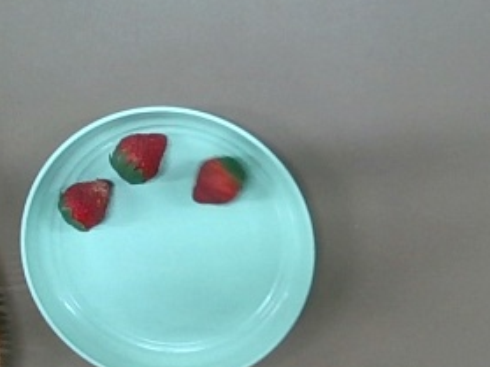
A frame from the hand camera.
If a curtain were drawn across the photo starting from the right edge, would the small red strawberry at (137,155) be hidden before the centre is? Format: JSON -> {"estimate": "no"}
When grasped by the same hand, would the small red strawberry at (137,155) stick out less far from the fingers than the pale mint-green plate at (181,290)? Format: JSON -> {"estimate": "yes"}
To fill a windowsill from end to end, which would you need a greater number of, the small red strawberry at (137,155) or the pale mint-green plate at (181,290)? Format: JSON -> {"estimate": "the small red strawberry"}
